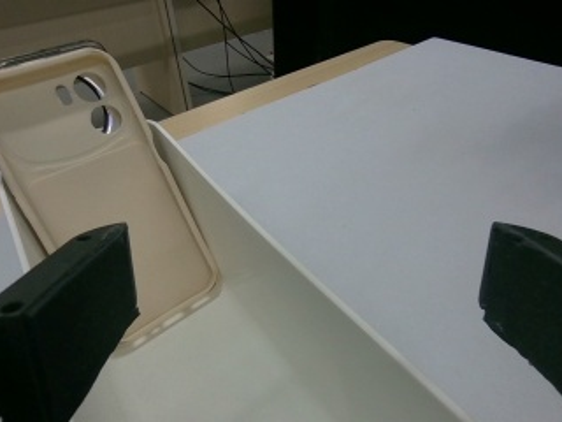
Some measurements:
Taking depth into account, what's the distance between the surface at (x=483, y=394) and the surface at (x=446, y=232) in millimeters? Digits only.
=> 128
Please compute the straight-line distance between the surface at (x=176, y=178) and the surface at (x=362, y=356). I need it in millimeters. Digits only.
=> 167
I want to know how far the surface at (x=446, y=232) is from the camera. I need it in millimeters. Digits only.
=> 302
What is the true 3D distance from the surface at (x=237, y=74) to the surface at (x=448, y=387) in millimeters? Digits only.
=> 2025
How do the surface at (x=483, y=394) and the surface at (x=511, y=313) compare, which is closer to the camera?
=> surface at (x=511, y=313)
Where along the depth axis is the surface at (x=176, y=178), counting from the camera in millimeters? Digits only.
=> 251
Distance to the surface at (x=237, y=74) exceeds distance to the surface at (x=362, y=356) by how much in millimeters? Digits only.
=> 1888
